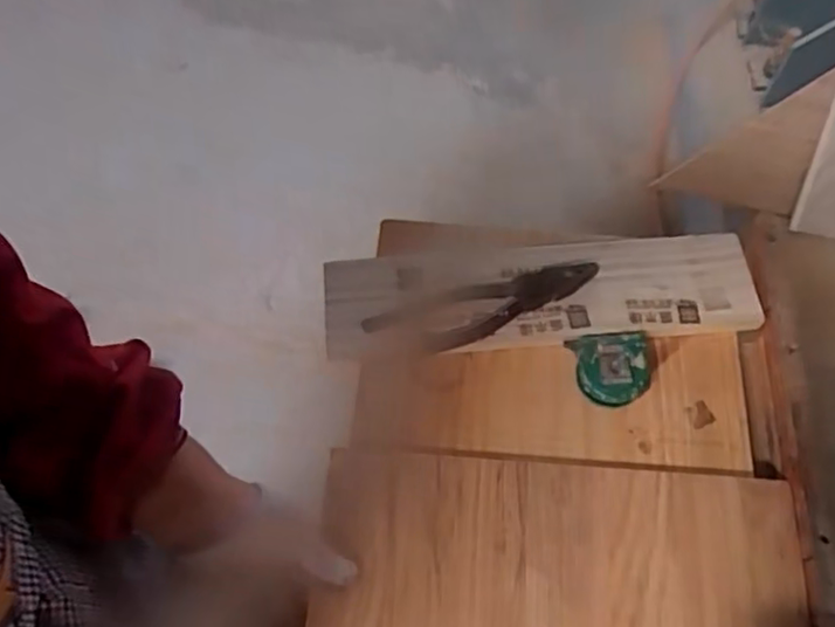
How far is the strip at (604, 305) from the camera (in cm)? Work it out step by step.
Edge pixels: (323, 310), (751, 280)
True span: about 36.7 cm
Span in the image = sqrt((751 - 323)^2 + (310 - 280)^2) = 429 px
Focal length: about 700 px
Distance from the camera = focal length * true span / span in the image = 700 * 36.7 / 429 = 59.9 cm
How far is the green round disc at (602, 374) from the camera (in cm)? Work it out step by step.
Edge pixels: (563, 346), (648, 346)
True span: about 6.9 cm
Span in the image = 648 - 563 = 85 px
Distance from the camera = focal length * true span / span in the image = 700 * 6.9 / 85 = 56.8 cm
